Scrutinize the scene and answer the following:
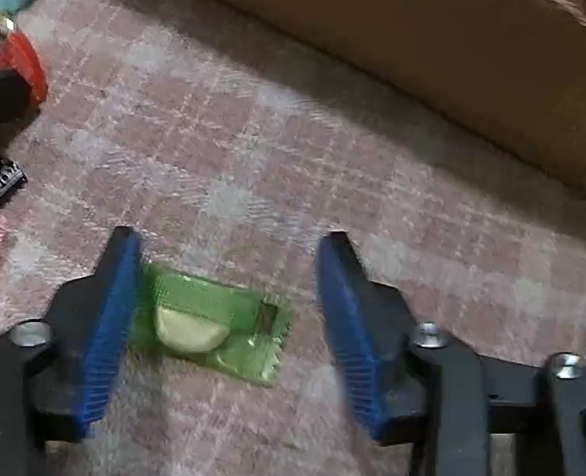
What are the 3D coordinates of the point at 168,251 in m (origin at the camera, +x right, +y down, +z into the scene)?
(-0.036, 0.005, 0.141)

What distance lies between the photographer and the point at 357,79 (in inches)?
6.32

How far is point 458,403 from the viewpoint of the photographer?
69mm

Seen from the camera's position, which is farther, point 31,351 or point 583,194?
point 583,194

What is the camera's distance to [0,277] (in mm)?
132

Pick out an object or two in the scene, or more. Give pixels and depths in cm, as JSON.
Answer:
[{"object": "green candy packet", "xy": [214, 322], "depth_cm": 13.5}]

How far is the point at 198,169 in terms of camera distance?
0.149 metres

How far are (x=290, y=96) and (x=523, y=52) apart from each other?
78 mm

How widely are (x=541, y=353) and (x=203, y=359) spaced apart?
0.332ft

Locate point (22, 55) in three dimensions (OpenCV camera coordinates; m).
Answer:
(-0.095, -0.061, 0.143)

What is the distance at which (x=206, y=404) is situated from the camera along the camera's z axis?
127 millimetres

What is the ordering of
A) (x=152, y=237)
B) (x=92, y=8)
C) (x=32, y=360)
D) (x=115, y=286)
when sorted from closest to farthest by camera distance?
(x=32, y=360), (x=115, y=286), (x=152, y=237), (x=92, y=8)

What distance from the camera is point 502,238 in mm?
147

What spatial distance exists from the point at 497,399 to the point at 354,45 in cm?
11.6

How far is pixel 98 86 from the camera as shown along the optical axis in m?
0.155

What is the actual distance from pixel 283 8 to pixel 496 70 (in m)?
0.073

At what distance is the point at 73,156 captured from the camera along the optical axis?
0.482ft

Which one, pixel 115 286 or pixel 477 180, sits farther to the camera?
pixel 477 180
